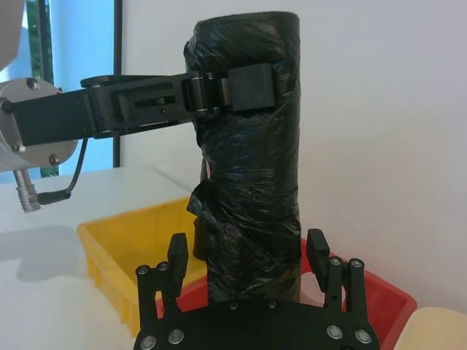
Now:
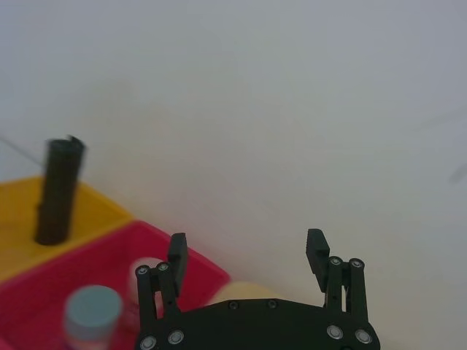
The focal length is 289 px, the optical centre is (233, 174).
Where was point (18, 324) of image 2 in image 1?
hidden
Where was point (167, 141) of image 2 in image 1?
[316, 152]
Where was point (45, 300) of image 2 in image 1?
hidden
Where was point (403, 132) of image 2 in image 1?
out of view
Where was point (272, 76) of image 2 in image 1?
[449, 53]
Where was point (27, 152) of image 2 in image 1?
[181, 182]
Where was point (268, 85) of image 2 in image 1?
[444, 66]
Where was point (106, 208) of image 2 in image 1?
hidden
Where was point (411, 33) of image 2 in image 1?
out of view
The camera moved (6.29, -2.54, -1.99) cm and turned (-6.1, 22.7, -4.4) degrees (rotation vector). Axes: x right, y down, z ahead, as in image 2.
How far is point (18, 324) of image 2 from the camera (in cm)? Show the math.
Same point in image 1: hidden, so can't triangulate
Estimated depth ≈ 31.6 cm
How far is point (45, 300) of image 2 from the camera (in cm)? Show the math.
Same point in image 1: hidden, so can't triangulate
Estimated depth ≈ 34.4 cm
